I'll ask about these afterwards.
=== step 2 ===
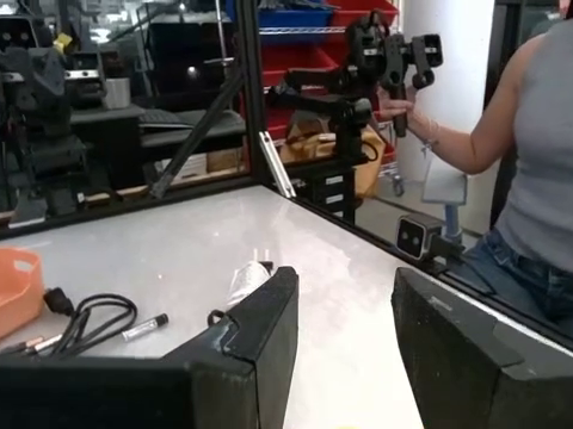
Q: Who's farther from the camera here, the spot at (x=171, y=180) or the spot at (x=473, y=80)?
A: It's the spot at (x=473, y=80).
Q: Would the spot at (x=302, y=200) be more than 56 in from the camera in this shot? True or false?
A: False.
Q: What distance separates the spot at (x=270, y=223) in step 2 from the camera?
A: Around 24.0 in.
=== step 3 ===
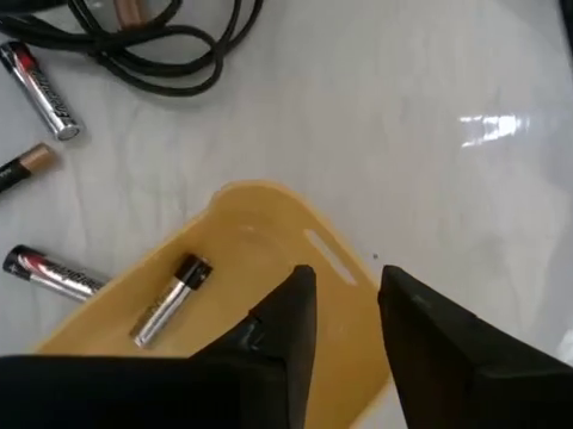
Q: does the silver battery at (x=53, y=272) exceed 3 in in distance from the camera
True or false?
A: True.
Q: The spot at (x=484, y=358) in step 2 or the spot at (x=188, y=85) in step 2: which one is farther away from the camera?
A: That would be the spot at (x=188, y=85) in step 2.
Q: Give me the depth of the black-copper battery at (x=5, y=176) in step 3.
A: About 7.3 in.
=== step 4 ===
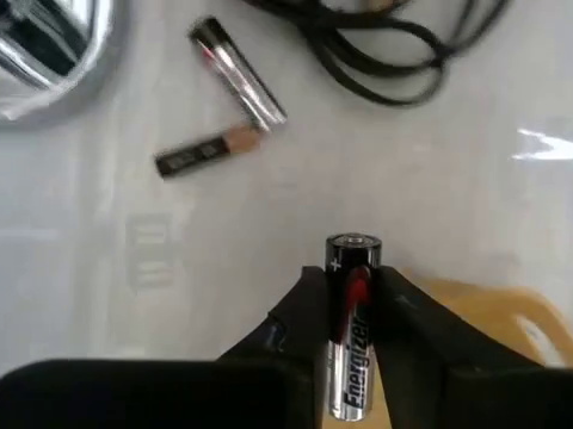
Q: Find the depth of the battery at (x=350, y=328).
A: It's about 3.7 in away.
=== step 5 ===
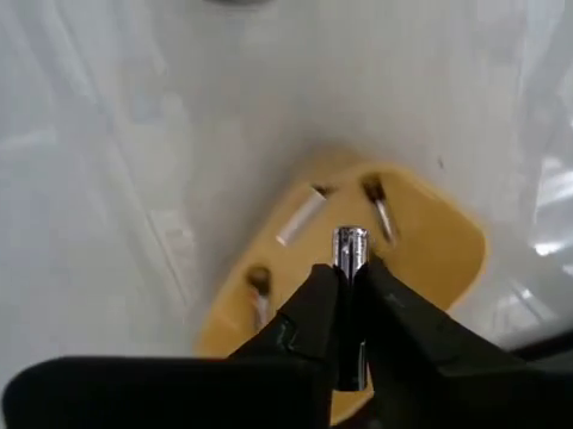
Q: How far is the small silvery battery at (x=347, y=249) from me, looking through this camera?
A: It's about 4.0 in away.
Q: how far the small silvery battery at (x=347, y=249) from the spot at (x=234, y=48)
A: Approximately 5.1 in.
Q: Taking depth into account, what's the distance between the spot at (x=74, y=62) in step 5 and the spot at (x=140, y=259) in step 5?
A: They're about 4.2 in apart.
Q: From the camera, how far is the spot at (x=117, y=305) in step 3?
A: Depth: 7.1 in.
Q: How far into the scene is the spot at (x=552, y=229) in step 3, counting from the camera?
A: Roughly 9.9 in.
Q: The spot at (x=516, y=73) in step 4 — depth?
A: Around 7.6 in.
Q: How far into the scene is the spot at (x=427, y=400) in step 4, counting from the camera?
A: Roughly 2.4 in.
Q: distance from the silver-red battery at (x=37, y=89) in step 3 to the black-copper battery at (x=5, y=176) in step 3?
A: Around 1.8 in, point to point.
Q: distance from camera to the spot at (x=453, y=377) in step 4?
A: The camera is 2.1 in from the spot at (x=453, y=377) in step 4.
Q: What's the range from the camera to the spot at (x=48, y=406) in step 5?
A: Approximately 1.4 in.
